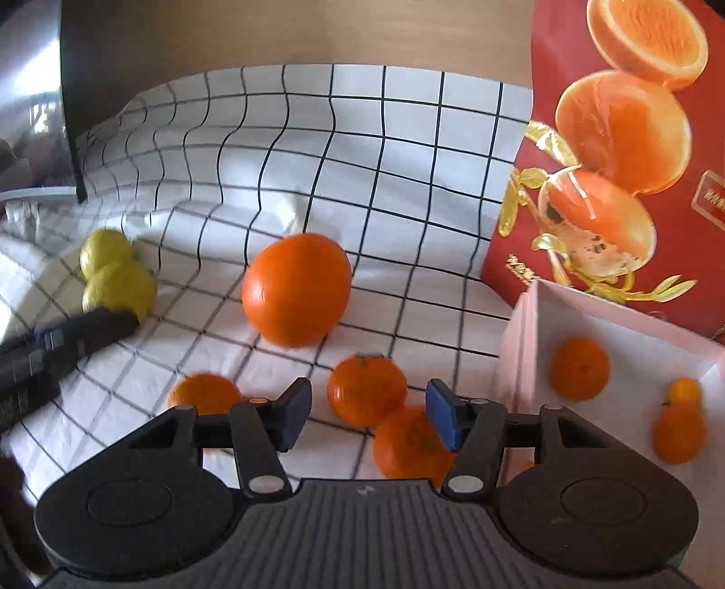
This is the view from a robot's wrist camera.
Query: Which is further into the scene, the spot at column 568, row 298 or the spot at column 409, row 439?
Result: spot at column 568, row 298
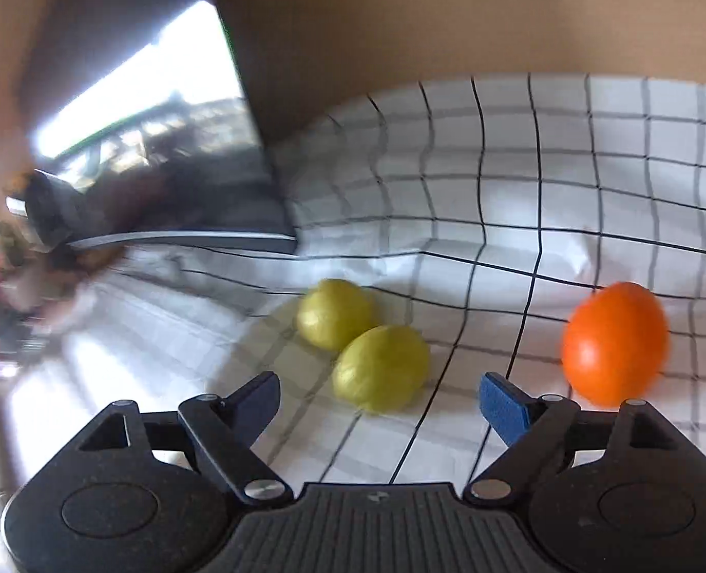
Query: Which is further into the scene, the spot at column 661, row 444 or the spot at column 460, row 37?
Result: spot at column 460, row 37
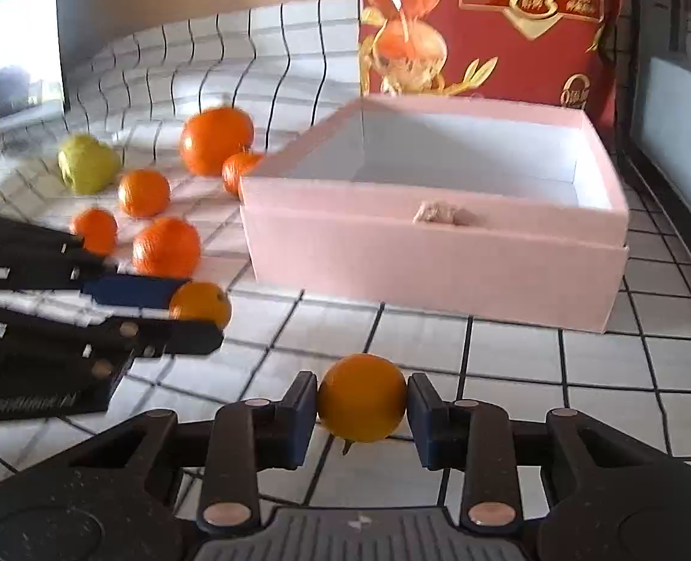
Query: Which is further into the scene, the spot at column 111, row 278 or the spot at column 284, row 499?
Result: spot at column 111, row 278
